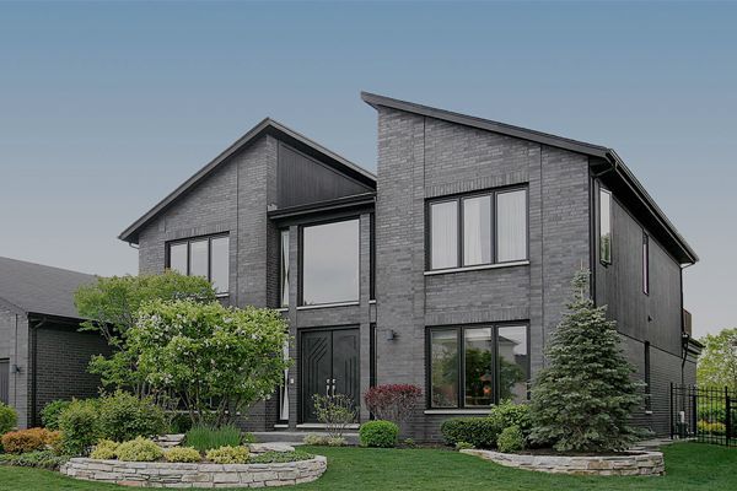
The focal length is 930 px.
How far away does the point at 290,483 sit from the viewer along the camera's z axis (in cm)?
1425

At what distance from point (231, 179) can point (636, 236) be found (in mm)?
10534

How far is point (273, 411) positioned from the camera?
23203 millimetres

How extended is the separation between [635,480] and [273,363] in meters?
6.56

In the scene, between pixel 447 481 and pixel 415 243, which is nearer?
pixel 447 481

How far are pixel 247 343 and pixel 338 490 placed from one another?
12.2 ft

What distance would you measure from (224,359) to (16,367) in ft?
31.8

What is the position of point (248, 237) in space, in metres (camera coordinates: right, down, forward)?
(-3.09, -0.21, 24.03)

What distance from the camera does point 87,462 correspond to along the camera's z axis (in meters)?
14.8

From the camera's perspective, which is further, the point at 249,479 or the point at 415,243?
the point at 415,243

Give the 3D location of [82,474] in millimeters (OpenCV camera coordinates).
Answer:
(-4517, 3623, 14750)

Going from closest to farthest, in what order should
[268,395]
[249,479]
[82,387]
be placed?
[249,479]
[268,395]
[82,387]

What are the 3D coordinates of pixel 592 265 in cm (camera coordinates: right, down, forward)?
(449, 41, 1867)

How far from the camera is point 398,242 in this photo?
2116 cm

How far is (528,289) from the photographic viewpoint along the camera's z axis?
19.3 m

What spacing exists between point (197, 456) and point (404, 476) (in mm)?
3294

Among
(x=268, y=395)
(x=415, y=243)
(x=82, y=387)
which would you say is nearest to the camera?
(x=268, y=395)

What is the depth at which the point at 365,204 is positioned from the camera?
2205cm

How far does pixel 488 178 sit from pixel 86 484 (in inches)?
407

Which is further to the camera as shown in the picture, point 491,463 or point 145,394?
point 145,394

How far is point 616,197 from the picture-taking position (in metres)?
21.0

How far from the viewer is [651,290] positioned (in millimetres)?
24578

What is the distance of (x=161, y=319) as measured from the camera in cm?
1638
